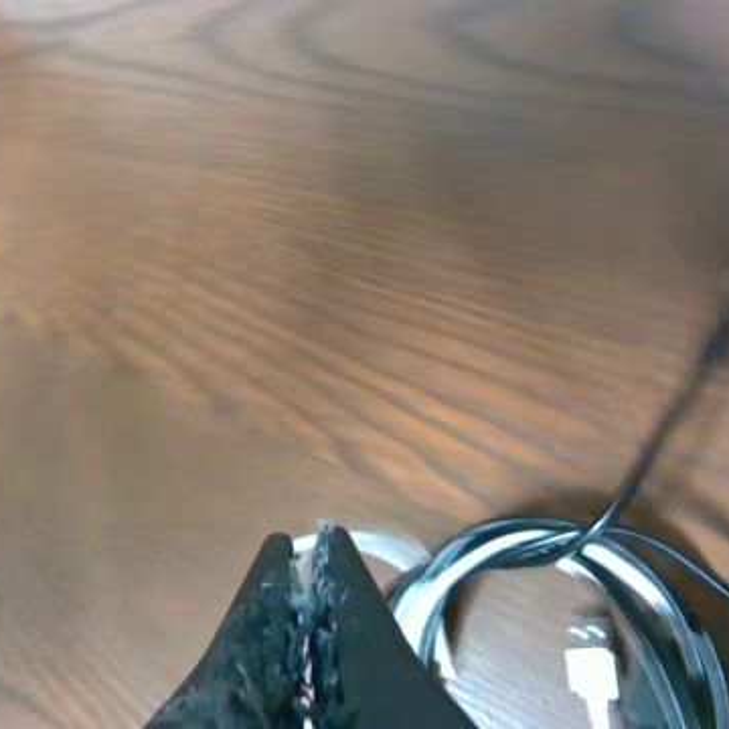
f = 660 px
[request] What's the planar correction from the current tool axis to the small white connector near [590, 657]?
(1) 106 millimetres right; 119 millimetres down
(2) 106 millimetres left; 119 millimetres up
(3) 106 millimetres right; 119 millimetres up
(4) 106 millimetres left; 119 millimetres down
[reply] 1
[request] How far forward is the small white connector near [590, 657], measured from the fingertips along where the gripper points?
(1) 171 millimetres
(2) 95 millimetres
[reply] 2
